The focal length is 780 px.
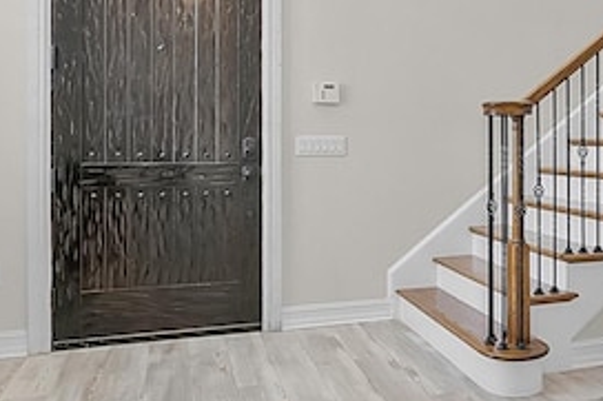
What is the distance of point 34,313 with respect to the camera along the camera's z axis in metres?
4.06

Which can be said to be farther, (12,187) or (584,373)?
(12,187)

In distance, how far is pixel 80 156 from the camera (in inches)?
159

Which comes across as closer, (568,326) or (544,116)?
(568,326)

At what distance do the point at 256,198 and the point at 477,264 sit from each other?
1231mm

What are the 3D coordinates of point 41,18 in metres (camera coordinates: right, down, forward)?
(-1.21, -0.88, 3.93)

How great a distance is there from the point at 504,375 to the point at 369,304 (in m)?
1.38

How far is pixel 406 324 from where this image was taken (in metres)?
4.23

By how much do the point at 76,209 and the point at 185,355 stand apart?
90 centimetres

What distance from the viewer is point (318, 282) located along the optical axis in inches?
170

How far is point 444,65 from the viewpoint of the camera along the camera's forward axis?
4369mm

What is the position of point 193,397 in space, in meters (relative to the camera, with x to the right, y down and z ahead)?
(-0.41, 0.79, 3.31)

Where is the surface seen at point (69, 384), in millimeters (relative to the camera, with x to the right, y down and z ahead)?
(-947, 768, 3574)

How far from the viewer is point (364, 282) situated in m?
4.37

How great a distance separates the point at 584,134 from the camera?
170 inches

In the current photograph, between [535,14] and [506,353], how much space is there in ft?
7.55

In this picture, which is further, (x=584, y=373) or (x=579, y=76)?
(x=579, y=76)

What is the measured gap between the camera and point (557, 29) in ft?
14.8

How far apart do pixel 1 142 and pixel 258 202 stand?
4.06 feet

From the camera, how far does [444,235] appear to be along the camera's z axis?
443cm

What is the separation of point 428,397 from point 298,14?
2144 millimetres
